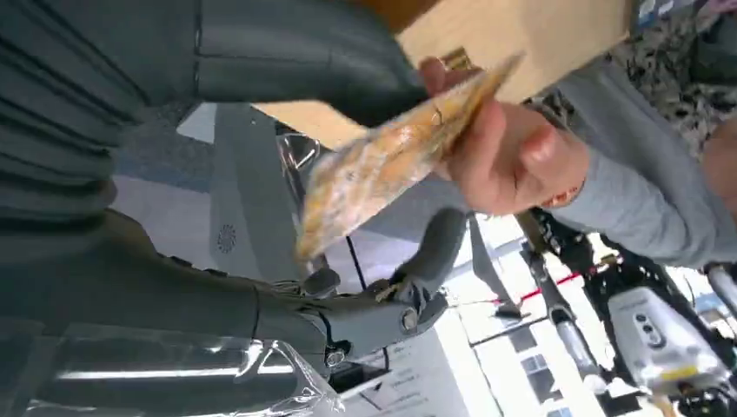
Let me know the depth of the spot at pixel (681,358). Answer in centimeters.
I'd say 136.0 centimeters.
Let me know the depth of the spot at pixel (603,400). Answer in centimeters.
I'd say 479.6 centimeters.
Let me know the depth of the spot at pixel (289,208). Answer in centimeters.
I'd say 122.8 centimeters.
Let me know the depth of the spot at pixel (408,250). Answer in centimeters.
I'd say 409.7 centimeters.
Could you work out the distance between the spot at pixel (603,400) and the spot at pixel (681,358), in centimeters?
The distance is about 435.7 centimeters.
